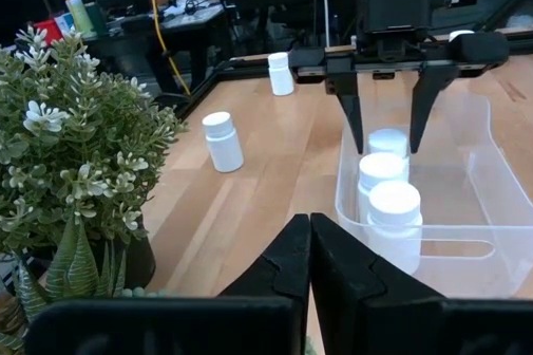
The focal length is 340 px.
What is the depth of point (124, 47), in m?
2.323
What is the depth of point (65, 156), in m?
0.215
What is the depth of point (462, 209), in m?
0.333
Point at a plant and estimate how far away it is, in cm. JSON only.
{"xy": [56, 134], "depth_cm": 20.1}
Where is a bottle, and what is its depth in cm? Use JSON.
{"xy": [217, 124], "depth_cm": 42.7}
